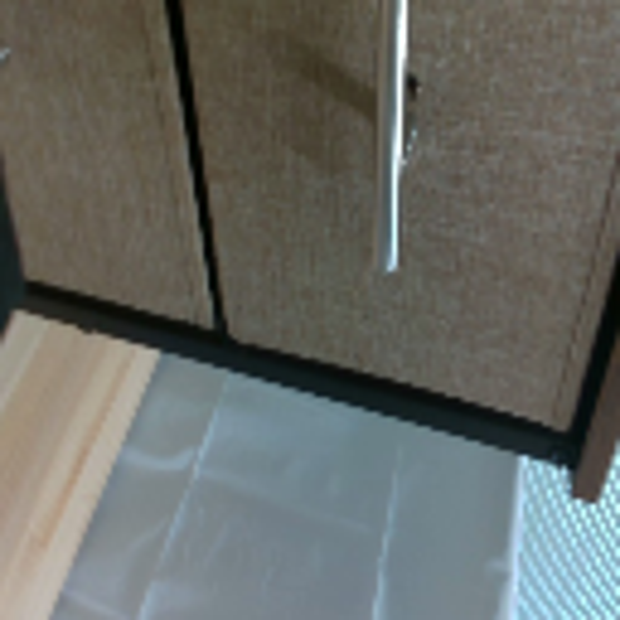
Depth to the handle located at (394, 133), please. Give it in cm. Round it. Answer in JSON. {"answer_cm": 21}
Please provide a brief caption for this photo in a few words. Brown cabinet doors above a grey surface
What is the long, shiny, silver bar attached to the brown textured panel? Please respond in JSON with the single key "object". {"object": "handle"}
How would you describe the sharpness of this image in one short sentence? The image is somewhat blurry and lacks fine detail.
